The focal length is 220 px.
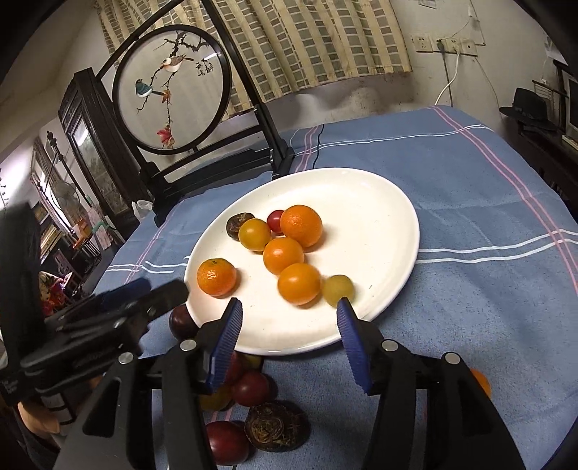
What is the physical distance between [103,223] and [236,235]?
6.191 feet

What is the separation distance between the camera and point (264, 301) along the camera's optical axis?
0.209m

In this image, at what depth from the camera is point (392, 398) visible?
1.98 inches

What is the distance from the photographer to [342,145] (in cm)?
41.8

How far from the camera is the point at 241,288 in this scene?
0.757 feet

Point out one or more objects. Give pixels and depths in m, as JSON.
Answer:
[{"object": "counter", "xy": [470, 203], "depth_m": 0.197}, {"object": "small yellow-green fruit", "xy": [338, 289], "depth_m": 0.166}, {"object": "orange", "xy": [299, 283], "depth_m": 0.171}, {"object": "round screen", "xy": [172, 89], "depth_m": 0.316}]

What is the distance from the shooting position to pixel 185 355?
2.64 inches

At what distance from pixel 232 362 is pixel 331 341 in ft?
0.234

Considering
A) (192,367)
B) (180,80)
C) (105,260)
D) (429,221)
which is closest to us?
(192,367)

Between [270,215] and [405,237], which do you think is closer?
[405,237]

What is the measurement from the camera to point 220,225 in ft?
0.988

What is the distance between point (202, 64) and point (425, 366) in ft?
1.616

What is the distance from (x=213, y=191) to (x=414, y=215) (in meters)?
0.429

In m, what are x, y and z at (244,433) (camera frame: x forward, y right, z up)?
(0.113, -0.032, -0.132)

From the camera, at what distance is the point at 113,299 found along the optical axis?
0.151m

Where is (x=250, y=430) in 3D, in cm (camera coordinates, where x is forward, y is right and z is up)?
(11.2, -2.7, -12.7)

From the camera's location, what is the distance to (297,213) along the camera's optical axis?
217 millimetres

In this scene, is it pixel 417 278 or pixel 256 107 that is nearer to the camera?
pixel 417 278
